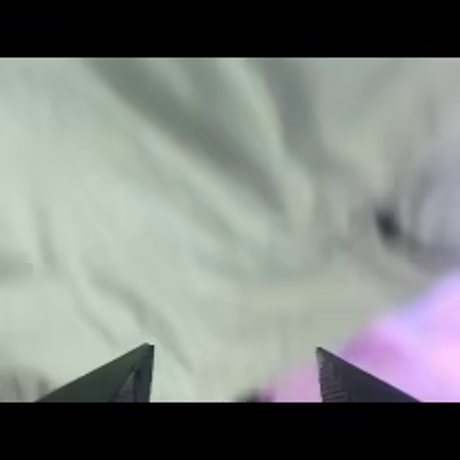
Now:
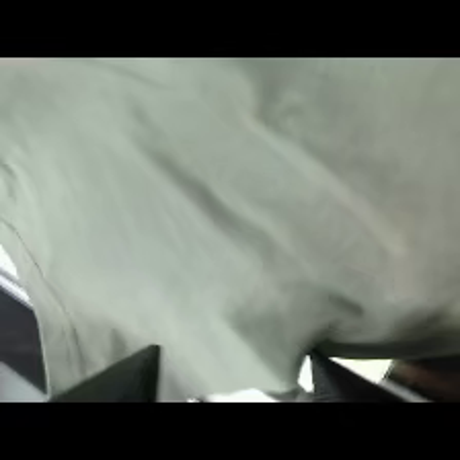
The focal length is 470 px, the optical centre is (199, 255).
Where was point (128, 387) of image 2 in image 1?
on the gripper
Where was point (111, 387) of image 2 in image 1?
on the gripper
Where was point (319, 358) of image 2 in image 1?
on the gripper
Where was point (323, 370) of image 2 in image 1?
on the gripper
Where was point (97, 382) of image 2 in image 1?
on the gripper
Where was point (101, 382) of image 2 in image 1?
on the gripper
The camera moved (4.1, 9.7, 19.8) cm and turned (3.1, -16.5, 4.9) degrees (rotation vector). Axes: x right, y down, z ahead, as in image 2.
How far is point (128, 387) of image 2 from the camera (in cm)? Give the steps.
Same point in image 1: it moves with the camera, so can't triangulate
Estimated depth ≈ 12.9 cm
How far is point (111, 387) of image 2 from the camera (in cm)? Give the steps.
Same point in image 1: it moves with the camera, so can't triangulate
Estimated depth ≈ 12.4 cm
